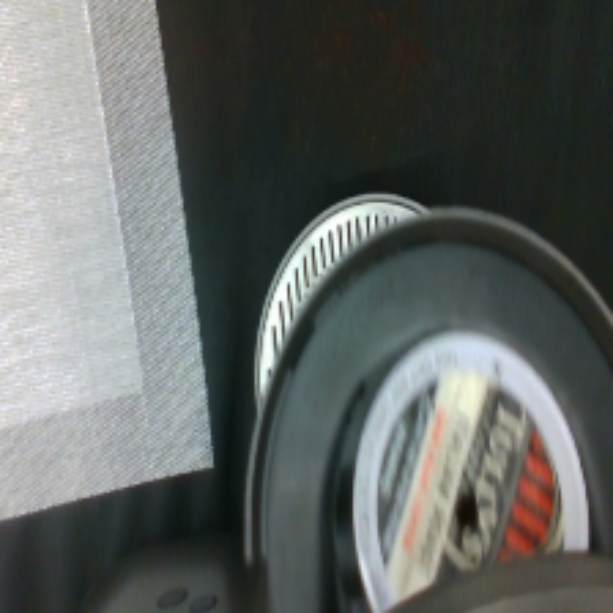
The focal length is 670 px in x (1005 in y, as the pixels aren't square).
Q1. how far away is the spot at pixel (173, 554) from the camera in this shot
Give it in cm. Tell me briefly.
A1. Around 42.0 cm.

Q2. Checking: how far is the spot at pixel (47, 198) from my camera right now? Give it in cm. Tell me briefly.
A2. Its depth is about 43.0 cm.

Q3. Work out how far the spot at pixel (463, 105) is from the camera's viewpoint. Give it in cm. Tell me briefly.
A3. The camera is 42.2 cm from the spot at pixel (463, 105).

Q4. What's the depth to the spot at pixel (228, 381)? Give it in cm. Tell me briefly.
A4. Its depth is about 43.8 cm.

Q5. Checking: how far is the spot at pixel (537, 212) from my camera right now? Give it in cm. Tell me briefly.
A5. Approximately 42.8 cm.

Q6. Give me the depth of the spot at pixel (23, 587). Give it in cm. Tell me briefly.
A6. The spot at pixel (23, 587) sits about 45.3 cm away.

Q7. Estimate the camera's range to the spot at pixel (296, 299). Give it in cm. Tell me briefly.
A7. It's roughly 41.0 cm from the lens.

